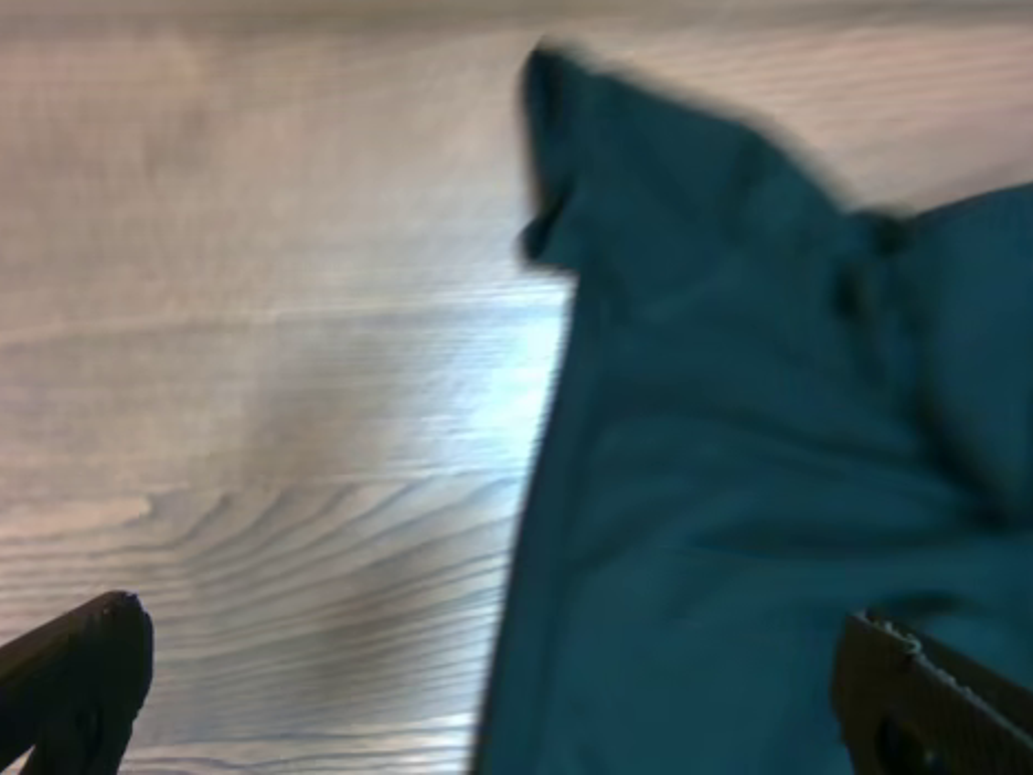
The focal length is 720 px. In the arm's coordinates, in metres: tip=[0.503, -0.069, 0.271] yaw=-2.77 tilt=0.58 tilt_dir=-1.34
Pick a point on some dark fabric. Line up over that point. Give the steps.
Dark fabric: at (877, 422)
Where the gripper would land: (442, 505)
Offset right in the picture: about 0.239 m
Offset up in the picture: about 0.046 m
Picture right, in the arm's axes = (cos(yaw), sin(yaw)) = (cos(-2.77), sin(-2.77)) = (-0.932, -0.363)
Picture up, in the arm's axes = (-sin(yaw), cos(yaw)) = (0.363, -0.932)
Move = offset right * picture right + offset up * picture up = 0.239 * (-0.932, -0.363) + 0.046 * (0.363, -0.932) = (-0.206, -0.130) m
New position = tip + move = (0.503, -0.069) + (-0.206, -0.130) = (0.297, -0.199) m
Length of the move = sqrt((-0.206)^2 + (-0.130)^2) = 0.244 m
Lined up already (within 0.02 m)? 0.244 >= 0.02, so no
